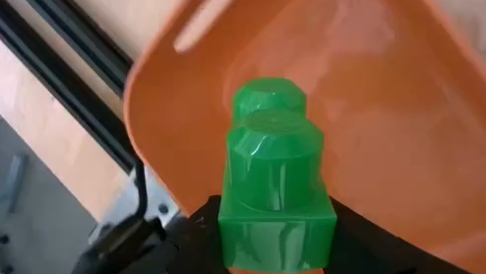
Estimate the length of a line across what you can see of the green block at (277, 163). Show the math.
True size ≈ 6.2 cm
Endpoints: (277, 78), (277, 273)
Size in pixels = 273 - 78 = 195 px
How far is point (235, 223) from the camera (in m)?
0.082
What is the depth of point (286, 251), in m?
0.086
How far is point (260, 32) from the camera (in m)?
0.195
